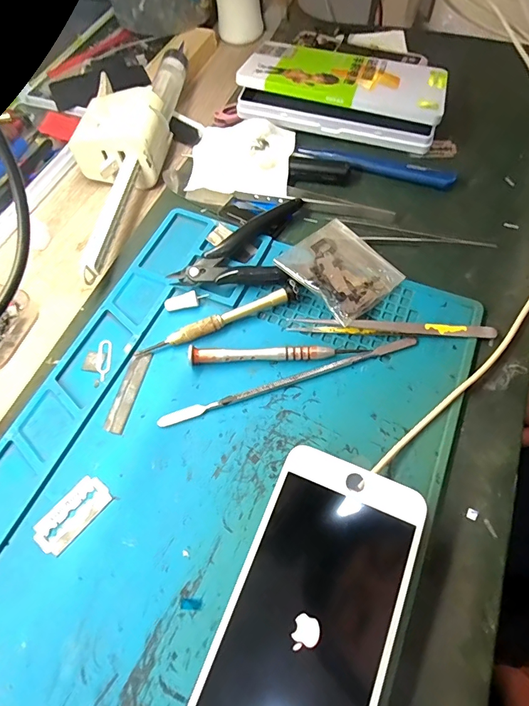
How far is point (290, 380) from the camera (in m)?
0.261
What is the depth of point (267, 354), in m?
0.264
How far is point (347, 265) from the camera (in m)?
0.281
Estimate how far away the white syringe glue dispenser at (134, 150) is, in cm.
34.6
